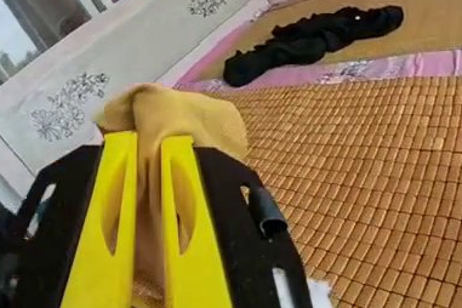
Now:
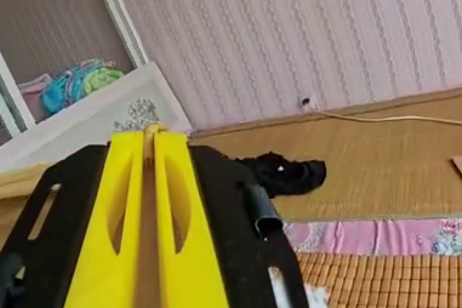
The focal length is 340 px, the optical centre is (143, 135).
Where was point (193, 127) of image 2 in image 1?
[269, 2]
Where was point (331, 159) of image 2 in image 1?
[408, 5]
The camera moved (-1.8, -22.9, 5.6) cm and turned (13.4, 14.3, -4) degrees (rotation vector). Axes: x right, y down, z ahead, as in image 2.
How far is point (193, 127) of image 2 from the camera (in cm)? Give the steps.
Same point in image 1: (269, 2)
Lens distortion: too large to triangulate
Depth ≈ 206.2 cm
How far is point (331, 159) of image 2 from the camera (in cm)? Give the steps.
Same point in image 1: (408, 5)
Lens distortion: too large to triangulate
Depth ≈ 115.1 cm
